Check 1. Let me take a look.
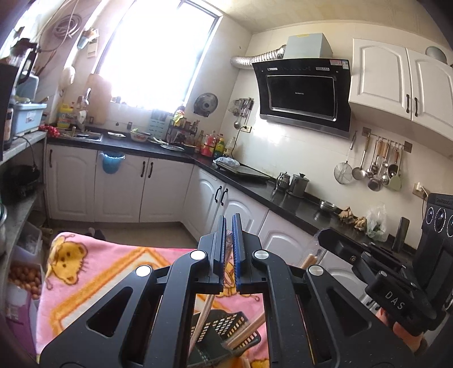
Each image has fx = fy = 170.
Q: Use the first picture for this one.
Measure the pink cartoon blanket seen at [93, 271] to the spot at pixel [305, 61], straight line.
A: The segment joining the pink cartoon blanket seen at [93, 271] and the spot at pixel [305, 61] has a length of 1.581 m.
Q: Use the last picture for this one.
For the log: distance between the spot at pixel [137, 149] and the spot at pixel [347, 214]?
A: As the crow flies, the spot at pixel [137, 149] to the spot at pixel [347, 214] is 1.512 m.
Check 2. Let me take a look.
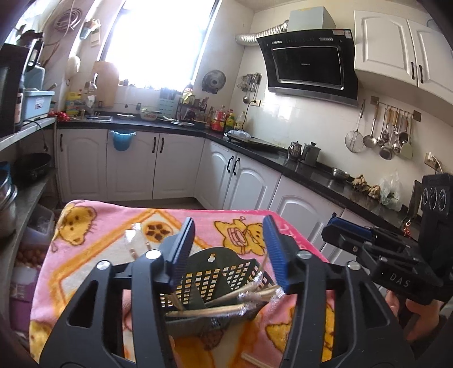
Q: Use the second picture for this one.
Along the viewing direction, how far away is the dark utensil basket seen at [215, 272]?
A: From where the picture was taken, the dark utensil basket seen at [215, 272] is about 0.247 m away.
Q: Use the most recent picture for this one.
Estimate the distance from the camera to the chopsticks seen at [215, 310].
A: Relative to the camera, the chopsticks seen at [215, 310] sit at a depth of 0.160 m.
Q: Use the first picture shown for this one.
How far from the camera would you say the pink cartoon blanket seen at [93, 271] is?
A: Measured from the camera, the pink cartoon blanket seen at [93, 271] is 0.318 m away.
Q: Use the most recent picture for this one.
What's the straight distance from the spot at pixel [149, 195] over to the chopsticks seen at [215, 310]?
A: The actual distance between the spot at pixel [149, 195] and the chopsticks seen at [215, 310] is close to 1.415 m.
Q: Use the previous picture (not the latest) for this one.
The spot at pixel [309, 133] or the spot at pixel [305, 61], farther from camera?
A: Comparing the spot at pixel [309, 133] with the spot at pixel [305, 61], the object at greater depth is the spot at pixel [309, 133].
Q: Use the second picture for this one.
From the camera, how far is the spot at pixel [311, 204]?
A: Judging by eye, the spot at pixel [311, 204] is 0.771 m from the camera.
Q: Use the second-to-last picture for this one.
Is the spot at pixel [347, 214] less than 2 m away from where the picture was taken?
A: yes
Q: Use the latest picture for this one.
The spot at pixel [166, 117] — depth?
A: Along the camera's viewing axis, the spot at pixel [166, 117] is 1.708 m out.
